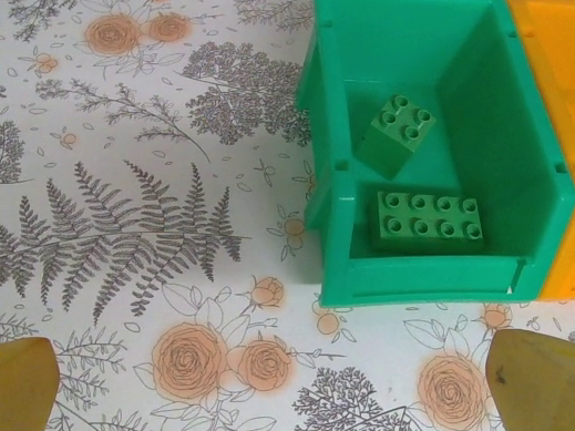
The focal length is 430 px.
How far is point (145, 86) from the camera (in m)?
0.305
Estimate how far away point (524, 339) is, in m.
0.083
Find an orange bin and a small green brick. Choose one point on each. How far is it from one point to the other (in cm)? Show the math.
Orange bin: pixel (565, 33), depth ~ 28.3 cm
Small green brick: pixel (400, 125), depth ~ 26.0 cm
Offset in the image plane ~ 13.4 cm
Depth offset = 28.3 - 26.0 = 2.3 cm
Total distance = sqrt(offset in the image plane**2 + depth offset**2) = sqrt(13.4**2 + 2.3**2) = 13.6 cm
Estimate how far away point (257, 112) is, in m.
0.305
